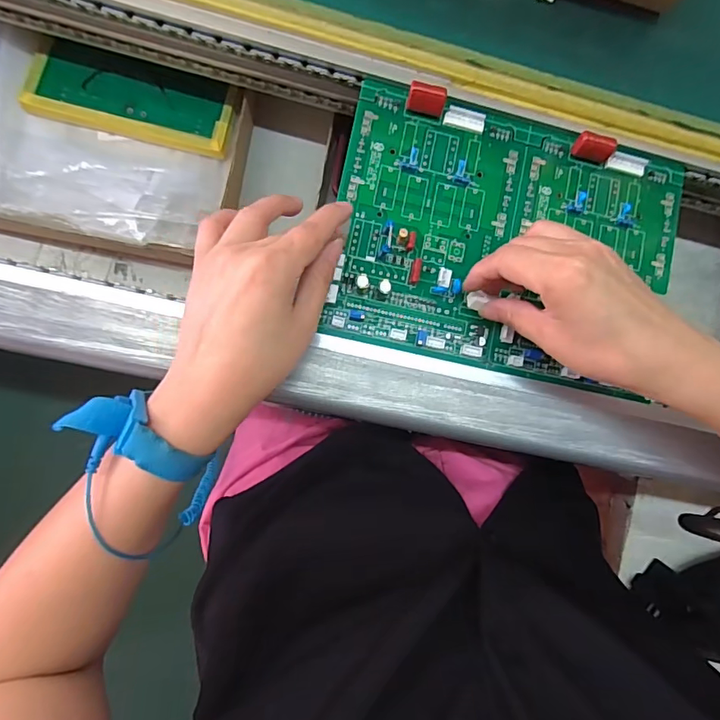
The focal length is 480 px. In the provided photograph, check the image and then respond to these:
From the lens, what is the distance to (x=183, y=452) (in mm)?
250

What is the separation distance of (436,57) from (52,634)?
16.42 inches

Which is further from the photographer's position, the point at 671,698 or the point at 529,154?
the point at 529,154

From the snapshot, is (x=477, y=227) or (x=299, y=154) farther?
(x=299, y=154)

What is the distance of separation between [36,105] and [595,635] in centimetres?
52.2

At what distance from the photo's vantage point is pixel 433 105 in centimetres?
32.0

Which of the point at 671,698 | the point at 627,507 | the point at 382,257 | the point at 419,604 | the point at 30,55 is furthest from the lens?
the point at 627,507

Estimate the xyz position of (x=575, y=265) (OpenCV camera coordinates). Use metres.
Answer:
(0.109, -0.048, 0.236)

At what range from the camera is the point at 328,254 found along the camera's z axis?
0.281m

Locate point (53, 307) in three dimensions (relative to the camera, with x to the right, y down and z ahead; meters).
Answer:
(-0.176, -0.030, 0.295)

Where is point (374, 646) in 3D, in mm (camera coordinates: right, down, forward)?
(9, 157, 259)

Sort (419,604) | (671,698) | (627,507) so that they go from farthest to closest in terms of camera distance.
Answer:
(627,507) > (419,604) > (671,698)

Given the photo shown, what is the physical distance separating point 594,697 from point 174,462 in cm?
23.3

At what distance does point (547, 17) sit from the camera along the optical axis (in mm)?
332

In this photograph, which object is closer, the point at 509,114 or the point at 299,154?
the point at 509,114

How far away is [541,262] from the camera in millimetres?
246

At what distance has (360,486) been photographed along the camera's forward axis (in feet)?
1.297

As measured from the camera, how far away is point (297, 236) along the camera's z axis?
259 mm

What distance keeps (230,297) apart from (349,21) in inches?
8.23

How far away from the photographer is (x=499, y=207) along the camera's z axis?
0.330 m

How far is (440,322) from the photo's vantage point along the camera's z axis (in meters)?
0.320

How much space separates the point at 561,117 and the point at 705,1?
0.154 m

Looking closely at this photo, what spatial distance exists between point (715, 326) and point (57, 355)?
1.760ft
